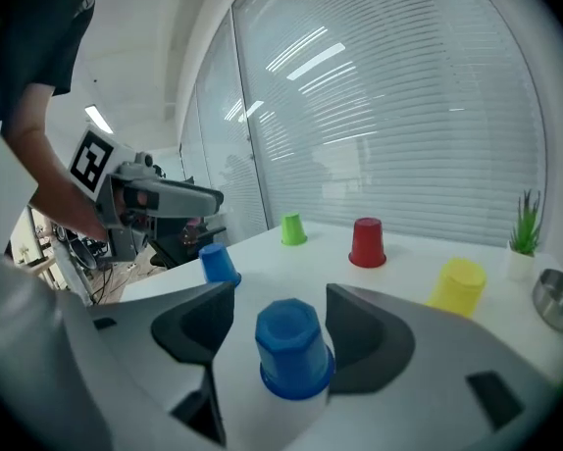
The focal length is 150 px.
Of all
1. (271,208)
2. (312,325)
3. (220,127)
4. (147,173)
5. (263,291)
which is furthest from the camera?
(220,127)

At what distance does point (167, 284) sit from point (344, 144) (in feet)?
2.033

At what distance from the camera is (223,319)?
0.079 m

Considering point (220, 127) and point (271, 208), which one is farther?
point (220, 127)

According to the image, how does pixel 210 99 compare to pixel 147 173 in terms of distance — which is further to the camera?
pixel 210 99

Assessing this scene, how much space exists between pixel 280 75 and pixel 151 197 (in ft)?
2.292

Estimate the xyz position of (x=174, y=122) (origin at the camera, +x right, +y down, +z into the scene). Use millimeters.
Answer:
(-2957, -2785, 2926)

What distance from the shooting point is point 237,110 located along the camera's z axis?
720 millimetres

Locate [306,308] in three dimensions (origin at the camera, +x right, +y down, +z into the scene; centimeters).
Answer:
(1.9, 6.4, 10.7)

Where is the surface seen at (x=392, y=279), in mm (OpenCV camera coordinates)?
(180, 92, 205)

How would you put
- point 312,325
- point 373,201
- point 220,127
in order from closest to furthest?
point 312,325, point 373,201, point 220,127

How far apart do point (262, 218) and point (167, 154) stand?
4.163 m

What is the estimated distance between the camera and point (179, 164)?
3338mm

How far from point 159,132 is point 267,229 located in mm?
4520

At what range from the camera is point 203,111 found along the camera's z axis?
3.868 feet

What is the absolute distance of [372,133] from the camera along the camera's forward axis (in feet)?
1.110

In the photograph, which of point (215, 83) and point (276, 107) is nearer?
point (276, 107)

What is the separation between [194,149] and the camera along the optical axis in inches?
71.85

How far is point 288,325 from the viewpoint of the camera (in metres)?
0.093

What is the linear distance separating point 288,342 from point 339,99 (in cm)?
56.5

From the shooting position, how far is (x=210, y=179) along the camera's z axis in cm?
156.1

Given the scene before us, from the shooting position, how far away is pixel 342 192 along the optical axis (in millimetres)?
476

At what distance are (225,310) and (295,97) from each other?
2.164 feet
